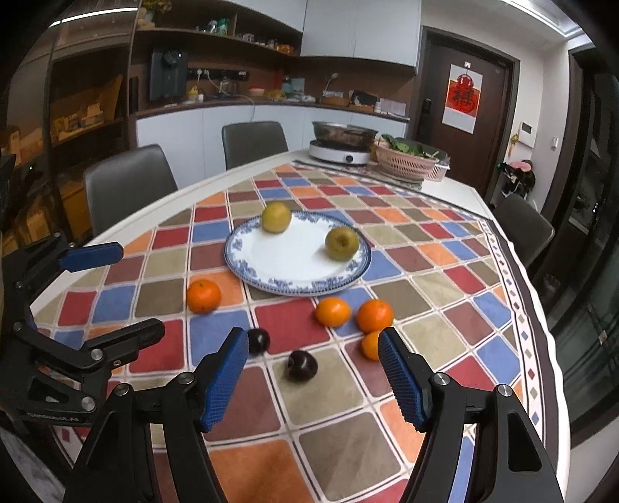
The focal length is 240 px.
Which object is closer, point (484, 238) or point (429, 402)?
point (429, 402)

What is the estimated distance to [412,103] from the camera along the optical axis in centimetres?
161.6

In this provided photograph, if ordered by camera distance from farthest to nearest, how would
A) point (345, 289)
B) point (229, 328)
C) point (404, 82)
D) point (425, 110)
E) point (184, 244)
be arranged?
1. point (425, 110)
2. point (404, 82)
3. point (184, 244)
4. point (345, 289)
5. point (229, 328)

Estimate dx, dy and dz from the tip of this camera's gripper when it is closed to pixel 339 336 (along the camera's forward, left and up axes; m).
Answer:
(0.113, -0.027, -0.037)

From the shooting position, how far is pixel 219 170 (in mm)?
1217

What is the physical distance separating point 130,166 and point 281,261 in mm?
799

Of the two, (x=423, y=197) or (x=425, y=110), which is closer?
(x=423, y=197)

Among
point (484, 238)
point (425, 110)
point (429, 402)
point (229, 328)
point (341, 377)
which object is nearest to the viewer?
point (429, 402)

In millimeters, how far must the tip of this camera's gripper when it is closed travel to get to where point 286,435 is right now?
105

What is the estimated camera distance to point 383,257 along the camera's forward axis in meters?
0.37

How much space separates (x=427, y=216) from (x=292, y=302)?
0.43 metres

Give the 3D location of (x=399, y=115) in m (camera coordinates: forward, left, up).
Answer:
(1.691, -0.752, 1.322)

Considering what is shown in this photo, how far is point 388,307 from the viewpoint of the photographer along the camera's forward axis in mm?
239

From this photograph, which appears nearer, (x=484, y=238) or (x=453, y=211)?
(x=484, y=238)

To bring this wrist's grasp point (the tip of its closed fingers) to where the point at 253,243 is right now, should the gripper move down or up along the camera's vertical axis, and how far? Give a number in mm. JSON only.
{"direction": "up", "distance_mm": 72}

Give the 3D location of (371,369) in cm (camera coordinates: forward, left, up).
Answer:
(21.3, -5.7, -10.0)

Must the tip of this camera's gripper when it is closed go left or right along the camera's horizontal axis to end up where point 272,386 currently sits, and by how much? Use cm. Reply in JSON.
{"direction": "left", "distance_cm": 3.7}

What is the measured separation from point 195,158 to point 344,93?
5.189 ft

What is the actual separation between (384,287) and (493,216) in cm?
67.7

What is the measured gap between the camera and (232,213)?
1.460ft

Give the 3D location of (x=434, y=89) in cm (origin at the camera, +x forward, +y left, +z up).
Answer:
(156.6, -114.3, 166.4)

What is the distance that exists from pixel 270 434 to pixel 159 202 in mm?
537

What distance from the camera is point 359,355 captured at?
0.23 meters

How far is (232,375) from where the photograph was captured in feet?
0.30

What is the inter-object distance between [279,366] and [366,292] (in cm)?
14.9

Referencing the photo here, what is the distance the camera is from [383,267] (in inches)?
13.68

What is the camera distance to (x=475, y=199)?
2.574ft
